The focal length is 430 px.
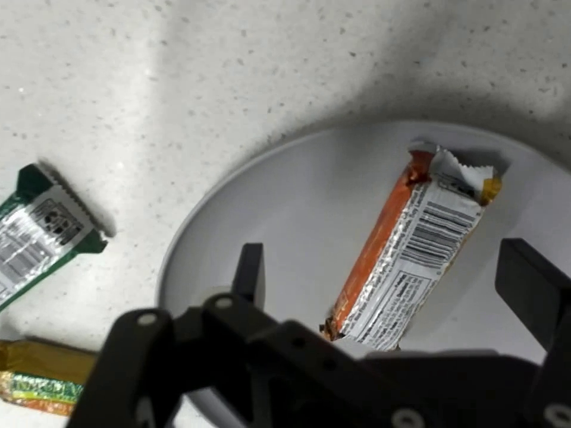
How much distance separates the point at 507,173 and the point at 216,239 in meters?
0.152

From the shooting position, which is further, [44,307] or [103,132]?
[44,307]

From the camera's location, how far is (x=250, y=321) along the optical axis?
10.5 cm

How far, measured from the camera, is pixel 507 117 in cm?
20.2

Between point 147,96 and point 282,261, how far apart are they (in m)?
0.112

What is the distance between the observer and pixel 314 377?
0.260ft

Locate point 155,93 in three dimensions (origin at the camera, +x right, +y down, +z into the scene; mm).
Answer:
(-62, -57, 208)

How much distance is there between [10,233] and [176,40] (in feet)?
0.426

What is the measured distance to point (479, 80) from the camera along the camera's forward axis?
0.195m

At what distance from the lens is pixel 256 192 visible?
22.0cm

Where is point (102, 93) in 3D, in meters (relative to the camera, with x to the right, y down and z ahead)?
(-0.087, -0.057, 0.210)

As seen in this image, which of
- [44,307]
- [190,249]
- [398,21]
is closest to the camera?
[398,21]

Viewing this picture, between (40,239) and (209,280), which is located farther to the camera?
(209,280)

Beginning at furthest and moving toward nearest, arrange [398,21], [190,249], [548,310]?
[190,249] → [398,21] → [548,310]

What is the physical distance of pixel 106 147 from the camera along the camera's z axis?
223 mm

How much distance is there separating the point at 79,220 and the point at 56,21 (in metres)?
0.098

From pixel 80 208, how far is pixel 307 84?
0.454ft

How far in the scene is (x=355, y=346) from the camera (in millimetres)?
269

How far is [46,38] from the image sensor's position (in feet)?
0.653

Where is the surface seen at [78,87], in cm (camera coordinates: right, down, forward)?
(-9.8, -6.0, 20.9)

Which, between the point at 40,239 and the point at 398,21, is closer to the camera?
the point at 398,21

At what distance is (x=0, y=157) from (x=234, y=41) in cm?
13.8

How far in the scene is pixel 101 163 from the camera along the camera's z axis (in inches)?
8.95
